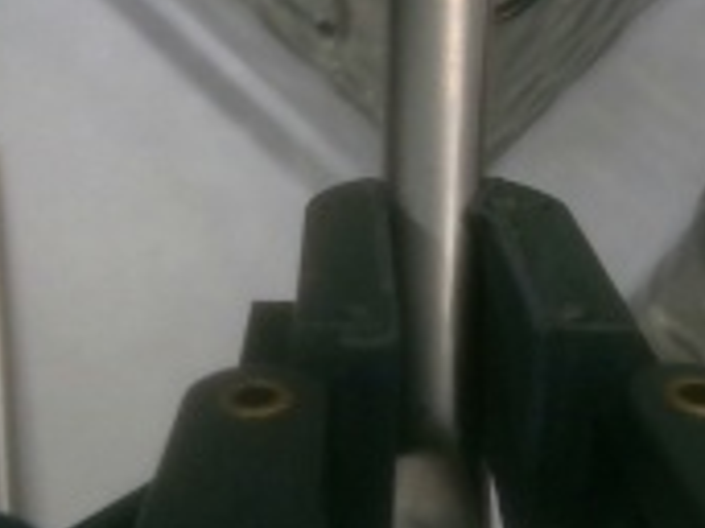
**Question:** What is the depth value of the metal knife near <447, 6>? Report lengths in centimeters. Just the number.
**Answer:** 8.6

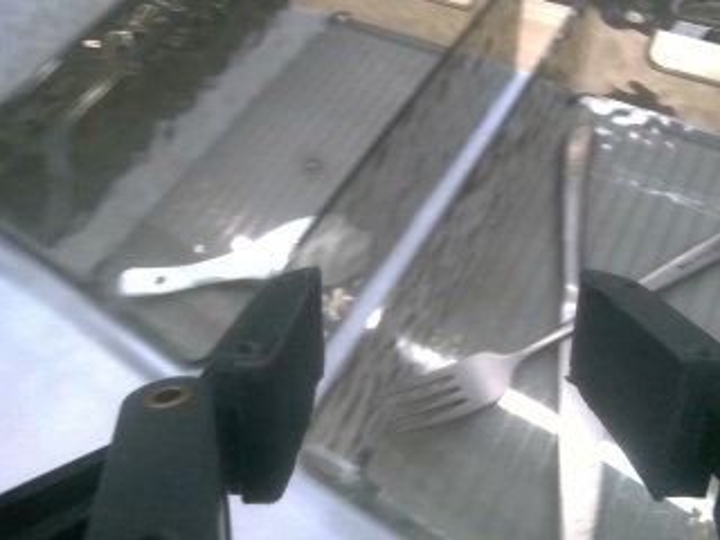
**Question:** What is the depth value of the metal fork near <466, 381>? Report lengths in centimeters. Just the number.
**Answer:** 22.4

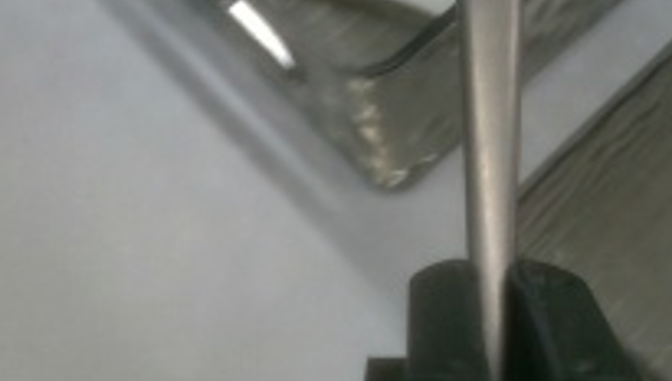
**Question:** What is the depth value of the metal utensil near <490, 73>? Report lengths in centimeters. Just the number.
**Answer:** 8.9

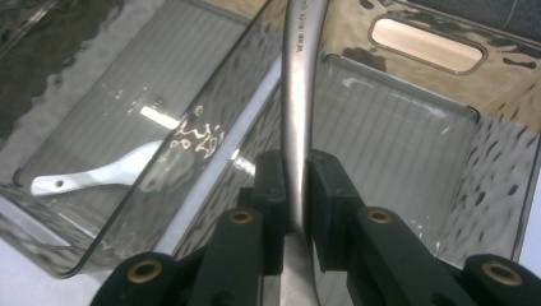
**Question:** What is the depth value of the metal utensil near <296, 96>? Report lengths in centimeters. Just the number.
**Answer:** 8.9

